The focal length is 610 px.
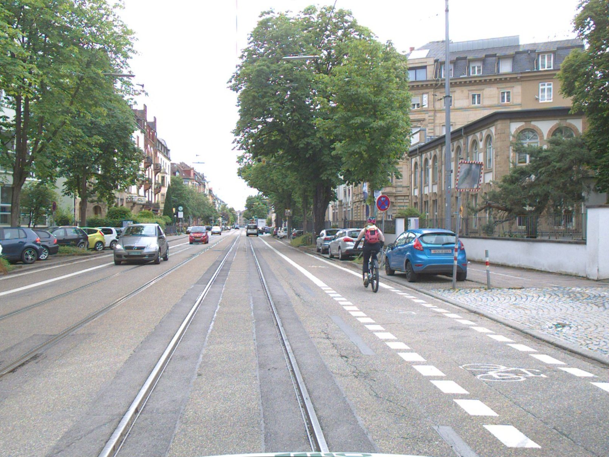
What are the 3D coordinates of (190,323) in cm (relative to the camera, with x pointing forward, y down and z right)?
(977, 144, -182)

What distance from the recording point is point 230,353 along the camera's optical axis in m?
7.36

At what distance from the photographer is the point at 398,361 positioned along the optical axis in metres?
7.24

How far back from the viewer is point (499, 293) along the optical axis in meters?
14.4

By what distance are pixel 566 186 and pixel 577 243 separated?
42.4ft

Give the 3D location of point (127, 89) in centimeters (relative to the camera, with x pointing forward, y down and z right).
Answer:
(3314, -719, -960)

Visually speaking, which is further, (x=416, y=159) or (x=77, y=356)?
(x=416, y=159)

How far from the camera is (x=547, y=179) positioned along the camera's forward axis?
30.5 metres

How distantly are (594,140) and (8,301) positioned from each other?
26.7 meters

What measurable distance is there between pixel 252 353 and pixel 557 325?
18.8 feet

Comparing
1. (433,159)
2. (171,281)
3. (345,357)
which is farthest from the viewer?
(433,159)

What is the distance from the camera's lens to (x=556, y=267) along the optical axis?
18.8m

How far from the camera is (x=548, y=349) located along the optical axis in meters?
8.34

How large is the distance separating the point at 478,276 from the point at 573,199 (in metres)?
17.3

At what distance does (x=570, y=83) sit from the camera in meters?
29.9

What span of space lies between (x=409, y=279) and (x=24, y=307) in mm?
10423

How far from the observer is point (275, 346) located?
7.78 m

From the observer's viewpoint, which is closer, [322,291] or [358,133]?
[322,291]

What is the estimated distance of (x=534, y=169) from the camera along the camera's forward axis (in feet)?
102

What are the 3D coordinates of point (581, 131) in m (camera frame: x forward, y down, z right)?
(35.97, -5.37, 16.01)

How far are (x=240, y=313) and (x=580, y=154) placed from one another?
23784 millimetres

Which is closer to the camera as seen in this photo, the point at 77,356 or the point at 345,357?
the point at 77,356

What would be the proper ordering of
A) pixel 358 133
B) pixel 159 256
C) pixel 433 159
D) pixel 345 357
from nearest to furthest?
pixel 345 357 < pixel 159 256 < pixel 358 133 < pixel 433 159
